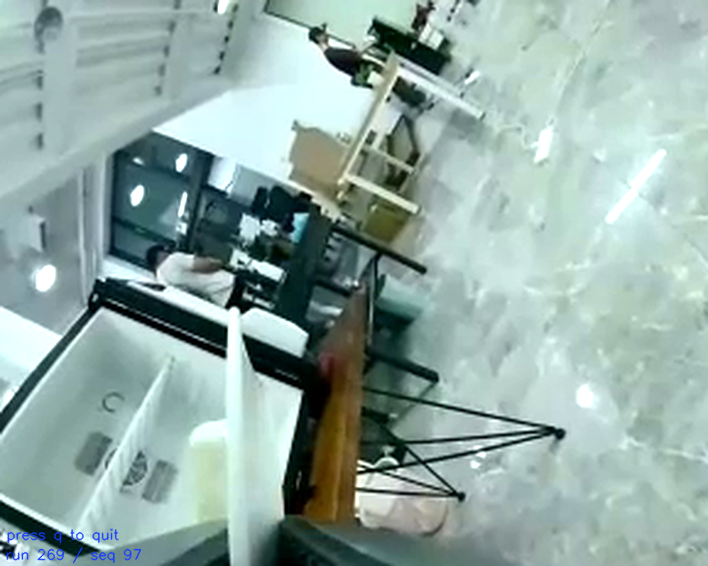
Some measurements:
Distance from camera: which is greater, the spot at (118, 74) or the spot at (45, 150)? The spot at (118, 74) is deeper.
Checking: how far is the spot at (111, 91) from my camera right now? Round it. About 3.3 m from the camera.
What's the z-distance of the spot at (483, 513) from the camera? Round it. The camera is 1.3 m from the spot at (483, 513).
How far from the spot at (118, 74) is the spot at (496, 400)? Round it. 4.6 m
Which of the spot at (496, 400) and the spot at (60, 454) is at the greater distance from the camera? The spot at (496, 400) is deeper.
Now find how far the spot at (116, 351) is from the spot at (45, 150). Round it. It's about 3.2 m.
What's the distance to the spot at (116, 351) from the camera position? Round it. It's about 0.7 m away.
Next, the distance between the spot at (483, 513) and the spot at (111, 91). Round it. About 4.8 m apart.
